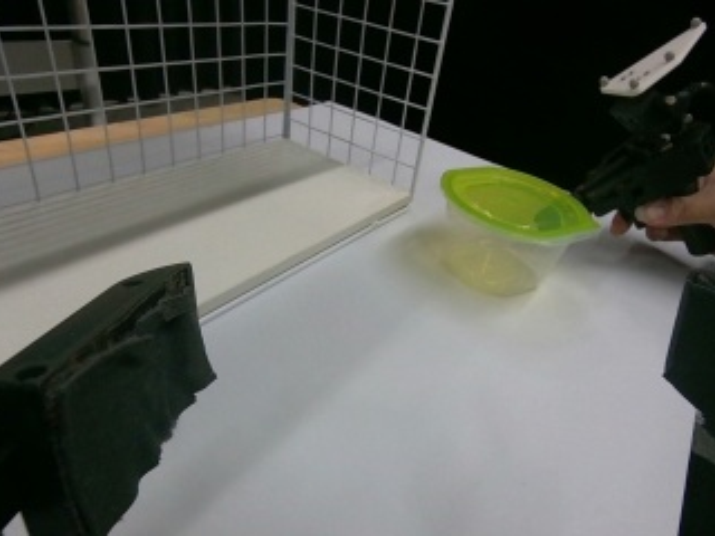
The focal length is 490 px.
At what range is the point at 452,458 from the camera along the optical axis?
0.227m

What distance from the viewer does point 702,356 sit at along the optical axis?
0.249 feet

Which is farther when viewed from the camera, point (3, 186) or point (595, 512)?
point (3, 186)

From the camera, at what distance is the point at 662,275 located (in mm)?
400

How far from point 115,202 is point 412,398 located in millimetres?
247

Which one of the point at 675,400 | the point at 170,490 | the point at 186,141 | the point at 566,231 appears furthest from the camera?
the point at 186,141

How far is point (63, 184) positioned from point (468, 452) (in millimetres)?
349

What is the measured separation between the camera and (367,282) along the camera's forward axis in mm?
336

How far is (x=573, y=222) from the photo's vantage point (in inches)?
13.72

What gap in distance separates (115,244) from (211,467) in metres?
0.164

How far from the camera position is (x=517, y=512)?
0.208 metres

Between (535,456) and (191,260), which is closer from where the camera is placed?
(535,456)

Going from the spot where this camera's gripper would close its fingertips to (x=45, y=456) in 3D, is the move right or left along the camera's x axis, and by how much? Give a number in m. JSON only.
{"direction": "left", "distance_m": 0.054}

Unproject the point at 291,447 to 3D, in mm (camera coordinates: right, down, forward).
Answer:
(-30, 82, 223)

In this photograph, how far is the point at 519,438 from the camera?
0.792 ft

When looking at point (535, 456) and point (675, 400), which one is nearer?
point (535, 456)

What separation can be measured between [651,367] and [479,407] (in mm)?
132

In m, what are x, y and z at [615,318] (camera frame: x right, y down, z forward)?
(0.187, 0.037, 0.339)

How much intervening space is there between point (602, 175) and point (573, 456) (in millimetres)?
240

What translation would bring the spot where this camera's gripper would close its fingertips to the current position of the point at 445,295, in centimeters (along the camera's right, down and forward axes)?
(4.5, 1.2, 22.2)

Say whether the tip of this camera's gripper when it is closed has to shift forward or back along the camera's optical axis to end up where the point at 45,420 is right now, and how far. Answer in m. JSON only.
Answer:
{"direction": "back", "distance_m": 0.054}

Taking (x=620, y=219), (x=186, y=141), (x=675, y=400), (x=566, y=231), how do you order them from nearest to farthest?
(x=675, y=400) → (x=566, y=231) → (x=620, y=219) → (x=186, y=141)

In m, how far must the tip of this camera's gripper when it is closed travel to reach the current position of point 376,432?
0.142

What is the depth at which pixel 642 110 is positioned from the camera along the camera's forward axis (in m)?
0.340

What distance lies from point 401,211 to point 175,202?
0.596 ft

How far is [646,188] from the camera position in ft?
1.126

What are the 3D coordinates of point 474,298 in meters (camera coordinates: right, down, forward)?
(0.083, 0.021, 0.338)
